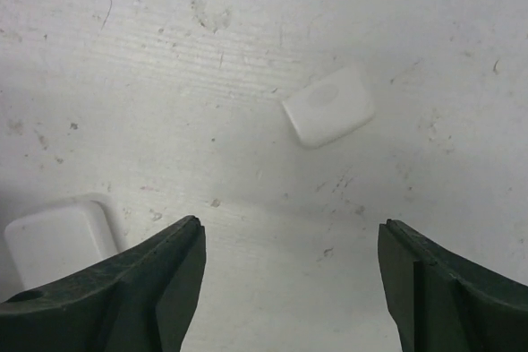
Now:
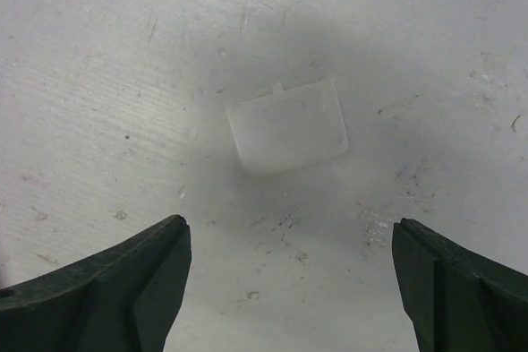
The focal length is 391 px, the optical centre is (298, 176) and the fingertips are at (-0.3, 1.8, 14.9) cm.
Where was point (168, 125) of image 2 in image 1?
[241, 125]
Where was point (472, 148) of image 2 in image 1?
[469, 93]
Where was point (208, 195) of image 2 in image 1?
[278, 173]
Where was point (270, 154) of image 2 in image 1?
[320, 130]
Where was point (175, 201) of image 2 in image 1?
[255, 183]
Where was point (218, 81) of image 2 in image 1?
[271, 84]
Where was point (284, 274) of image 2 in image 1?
[349, 228]
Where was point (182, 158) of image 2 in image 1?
[255, 148]
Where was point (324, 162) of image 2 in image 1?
[359, 127]
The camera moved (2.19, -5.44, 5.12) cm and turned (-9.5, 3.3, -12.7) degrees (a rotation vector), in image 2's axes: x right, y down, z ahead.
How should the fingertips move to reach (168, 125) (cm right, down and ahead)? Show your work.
Match in image 1: (241, 125)
Lens distortion: small
Corrected for the turn = (241, 125) rotated by (9.5, -3.3, 12.7) degrees = (236, 42)
Shift in y = 42 − 125 = -83 px
Pixels from centre = 42 − 176 = -134 px
Depth = (focal length × move down − pixels from centre × move ahead) ÷ shift = (391 × (-5.44) − (-134) × 5.12) ÷ (-83) = (-2127.04 − (-686.08)) ÷ (-83) = -1440.96 ÷ (-83) = 17.4 cm
Right of the camera = (x − centre x) × depth ÷ focal length = (168 − 298) × 17.4 ÷ 391 = -5.8 cm
Down from the camera = (y − centre y) × depth ÷ focal length = (125 − 176) × 17.4 ÷ 391 = -2.3 cm
From the fingertips = (right, down, depth) − fingertips = (-5.8, -2.3, 17.4) − (-0.3, 1.8, 14.9) = (-5.5, -4.1, 2.5) cm
If I closed now, would that point be between the fingertips? no
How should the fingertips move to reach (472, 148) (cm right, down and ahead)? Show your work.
Match in image 1: (469, 93)
Lens distortion: small
Corrected for the turn = (469, 93) rotated by (9.5, -3.3, 12.7) degrees = (471, 65)
Shift in y = 65 − 148 = -83 px
Pixels from centre = 65 − 176 = -111 px
Depth = (focal length × move down − pixels from centre × move ahead) ÷ shift = (391 × (-5.44) − (-111) × 5.12) ÷ (-83) = (-2127.04 − (-568.32)) ÷ (-83) = -1558.72 ÷ (-83) = 18.8 cm
Right of the camera = (x − centre x) × depth ÷ focal length = (472 − 298) × 18.8 ÷ 391 = 8.4 cm
Down from the camera = (y − centre y) × depth ÷ focal length = (148 − 176) × 18.8 ÷ 391 = -1.3 cm
From the fingertips = (right, down, depth) − fingertips = (8.4, -1.3, 18.8) − (-0.3, 1.8, 14.9) = (8.7, -3.1, 3.9) cm
If I closed now, would that point be between the fingertips? no
